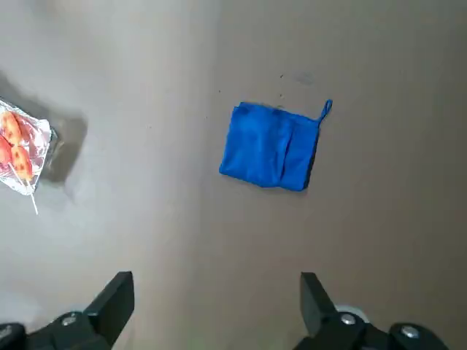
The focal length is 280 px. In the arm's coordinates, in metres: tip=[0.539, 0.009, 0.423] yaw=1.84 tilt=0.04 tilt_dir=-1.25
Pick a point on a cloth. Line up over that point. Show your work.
Cloth: at (271, 141)
Going straight down, the gripper lands at: (239, 179)
Offset right in the picture ≈ 0.063 m
Offset up in the picture ≈ 0.074 m
Picture right, in the arm's axes = (cos(yaw), sin(yaw)) = (cos(1.84), sin(1.84)) = (-0.266, 0.964)
Picture up, in the arm's axes = (-sin(yaw), cos(yaw)) = (-0.964, -0.266)
Move = offset right × picture right + offset up × picture up = 0.063 × (-0.266, 0.964) + 0.074 × (-0.964, -0.266) = (-0.088, 0.041) m
Goal = tip + move = (0.539, 0.009) + (-0.088, 0.041) = (0.451, 0.050) m
Distance to move = √((-0.088)² + 0.041²) = 0.097 m
Already lined up (within 0.02 m)? 0.097 ≥ 0.02, so no
